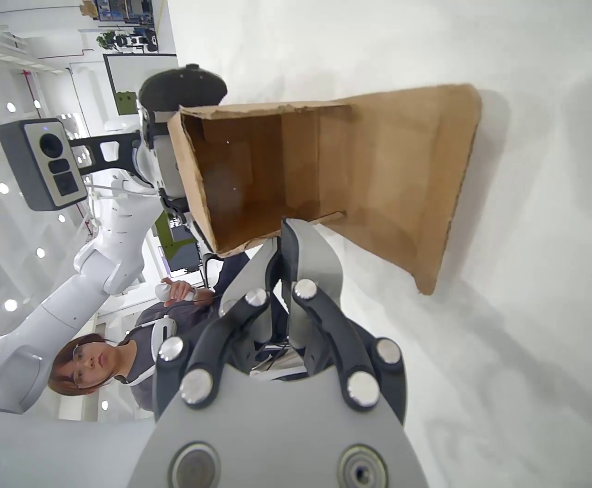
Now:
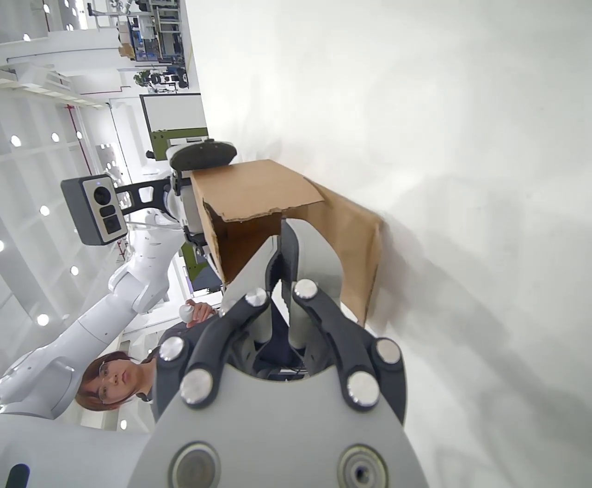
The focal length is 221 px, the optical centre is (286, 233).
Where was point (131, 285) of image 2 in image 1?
[99, 264]
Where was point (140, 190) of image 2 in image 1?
[102, 145]
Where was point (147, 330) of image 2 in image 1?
[123, 312]
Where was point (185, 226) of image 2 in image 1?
[161, 189]
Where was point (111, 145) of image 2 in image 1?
[73, 116]
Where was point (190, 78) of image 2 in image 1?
[161, 39]
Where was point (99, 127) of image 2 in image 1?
[59, 95]
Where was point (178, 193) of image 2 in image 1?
[151, 145]
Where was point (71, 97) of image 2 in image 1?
[28, 61]
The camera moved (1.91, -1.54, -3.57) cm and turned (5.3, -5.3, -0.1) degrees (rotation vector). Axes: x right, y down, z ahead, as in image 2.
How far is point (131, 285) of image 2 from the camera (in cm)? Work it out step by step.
Same point in image 1: (99, 264)
Lens distortion: small
Corrected for the turn = (99, 264) rotated by (-5.3, 5.3, 0.1) degrees = (129, 282)
Disparity in y = 282 − 285 = -3 px, too small to triangulate
Depth ≈ 50.0 cm
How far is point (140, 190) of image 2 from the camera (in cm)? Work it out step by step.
Same point in image 1: (102, 145)
Lens distortion: too large to triangulate
Depth ≈ 28.5 cm
